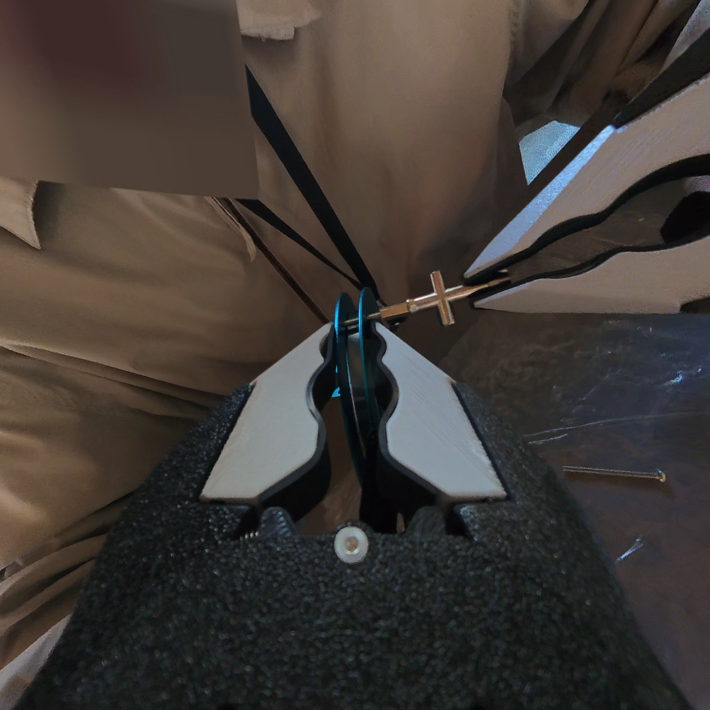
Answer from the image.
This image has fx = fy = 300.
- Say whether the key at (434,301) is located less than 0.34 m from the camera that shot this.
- yes
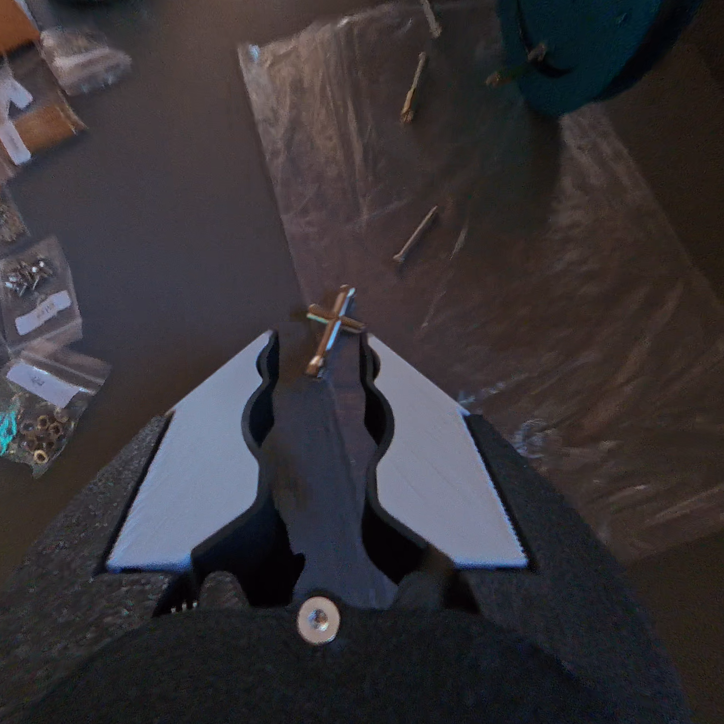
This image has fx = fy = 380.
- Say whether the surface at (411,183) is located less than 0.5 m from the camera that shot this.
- yes
